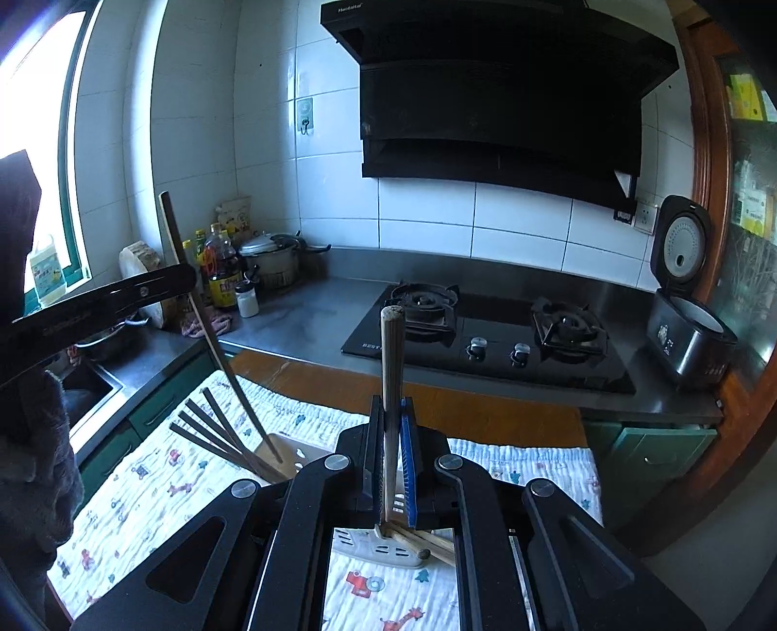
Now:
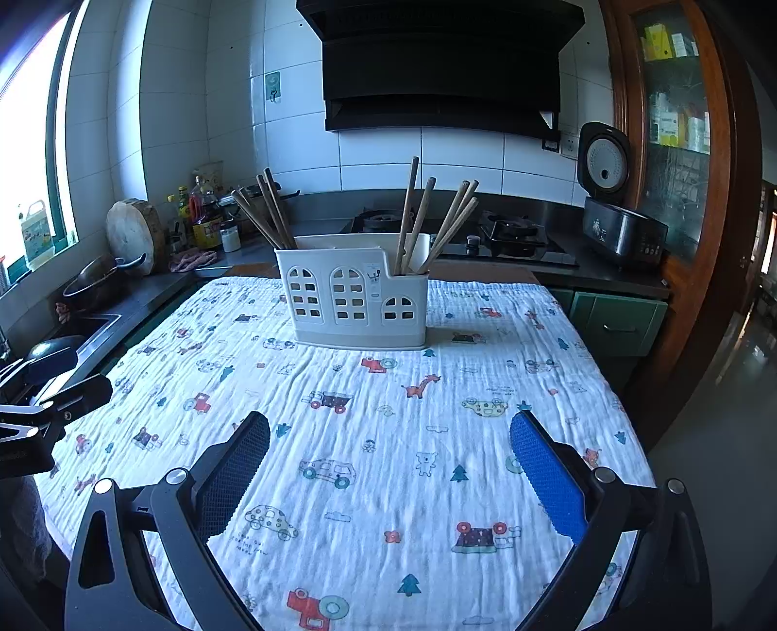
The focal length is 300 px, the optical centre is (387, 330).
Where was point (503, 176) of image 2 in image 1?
[566, 249]
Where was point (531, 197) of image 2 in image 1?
[594, 276]
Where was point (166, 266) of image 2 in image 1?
[178, 324]
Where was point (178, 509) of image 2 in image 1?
on the gripper
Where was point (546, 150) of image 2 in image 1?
[617, 221]
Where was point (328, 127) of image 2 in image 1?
[365, 173]
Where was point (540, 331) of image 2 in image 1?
hidden
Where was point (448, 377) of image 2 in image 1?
[433, 613]
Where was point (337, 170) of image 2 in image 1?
[376, 224]
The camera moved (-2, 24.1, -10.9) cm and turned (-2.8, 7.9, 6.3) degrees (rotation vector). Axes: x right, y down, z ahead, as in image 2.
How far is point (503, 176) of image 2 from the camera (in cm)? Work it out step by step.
Same point in image 1: (566, 249)
Lens distortion: too large to triangulate
Depth by eye ≈ 100.5 cm
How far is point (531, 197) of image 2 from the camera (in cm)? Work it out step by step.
Same point in image 1: (594, 276)
Lens distortion: too large to triangulate
Depth by eye ≈ 103.0 cm
